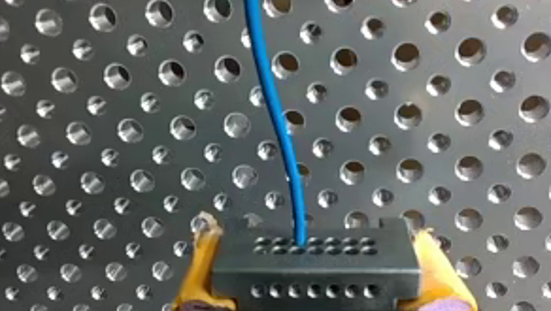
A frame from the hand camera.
Give the range difference of the spot at column 106, row 195 relative to the table at pixel column 516, row 76. Measure in centimetres. Roughly is fine. Just the number. -> 4
At what distance from the camera does the connector at pixel column 316, row 266 appear (centimetres)? Roughly is fine. Just the number. -> 11
Is the spot at column 80, row 236 farther from the camera than the spot at column 417, row 183? Return a boolean. -> true
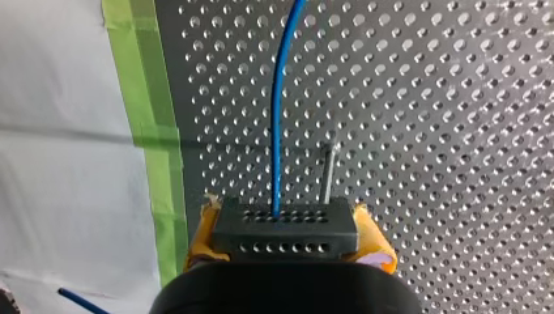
Give the range difference of the spot at column 124, row 264 relative to the spot at column 310, row 126. Measure in centimetres. Roughly is fine. Just the number. -> 13
At what distance from the camera does the black connector block at pixel column 288, row 238 appear (centimetres)? Roughly is fine. Just the number. -> 11
Is the spot at column 259, row 98 farther from the camera than the spot at column 396, row 275? Return a boolean. -> false
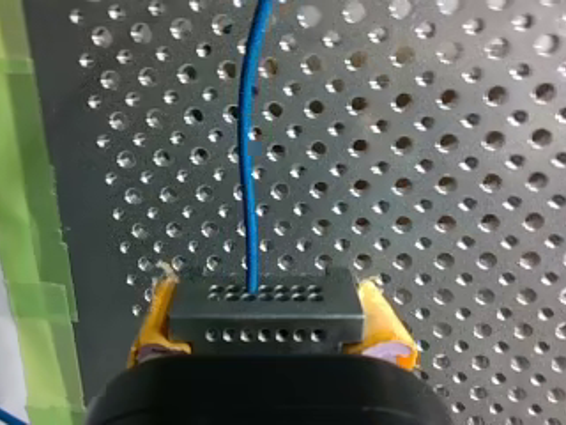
At what distance from the camera does the connector at pixel column 266, row 307 appear (centimetres)? Roughly is fine. Just the number. -> 11
